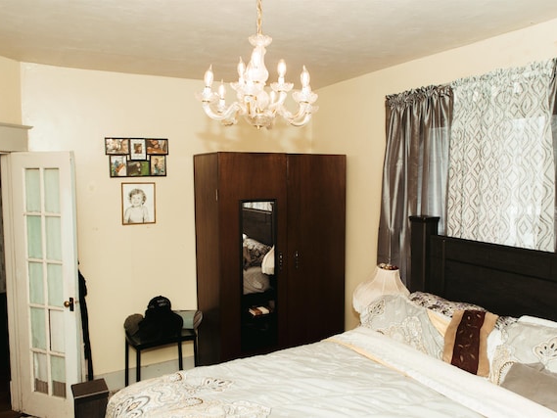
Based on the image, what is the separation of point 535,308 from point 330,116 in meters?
2.57

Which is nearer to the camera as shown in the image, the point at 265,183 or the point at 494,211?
the point at 494,211

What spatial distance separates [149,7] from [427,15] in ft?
4.83

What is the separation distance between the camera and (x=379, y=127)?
12.1ft

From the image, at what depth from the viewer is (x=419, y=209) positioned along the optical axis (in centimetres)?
322

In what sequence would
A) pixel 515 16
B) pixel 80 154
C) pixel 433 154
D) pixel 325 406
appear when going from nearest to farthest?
pixel 325 406 → pixel 515 16 → pixel 433 154 → pixel 80 154

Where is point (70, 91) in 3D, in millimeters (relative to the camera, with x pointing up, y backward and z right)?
(960, -3581, -1694)

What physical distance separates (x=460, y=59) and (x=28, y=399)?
4104 millimetres

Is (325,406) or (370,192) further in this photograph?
(370,192)

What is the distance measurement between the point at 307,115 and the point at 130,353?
3.01 metres

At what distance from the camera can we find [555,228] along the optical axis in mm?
2385

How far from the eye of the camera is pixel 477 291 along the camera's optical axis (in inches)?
109

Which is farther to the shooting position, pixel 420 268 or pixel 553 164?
pixel 420 268

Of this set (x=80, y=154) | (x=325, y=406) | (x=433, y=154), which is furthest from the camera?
(x=80, y=154)

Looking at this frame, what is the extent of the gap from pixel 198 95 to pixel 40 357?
268cm

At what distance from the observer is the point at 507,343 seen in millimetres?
2228

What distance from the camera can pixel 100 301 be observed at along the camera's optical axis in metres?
3.77

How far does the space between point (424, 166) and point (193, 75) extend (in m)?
2.13

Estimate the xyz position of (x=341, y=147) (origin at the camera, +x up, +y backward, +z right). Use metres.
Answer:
(0.60, -4.18, 0.61)

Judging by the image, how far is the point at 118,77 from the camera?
374cm

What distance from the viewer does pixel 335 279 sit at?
401 cm

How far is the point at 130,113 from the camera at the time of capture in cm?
380

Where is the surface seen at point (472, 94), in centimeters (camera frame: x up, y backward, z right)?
(75, -283, 128)
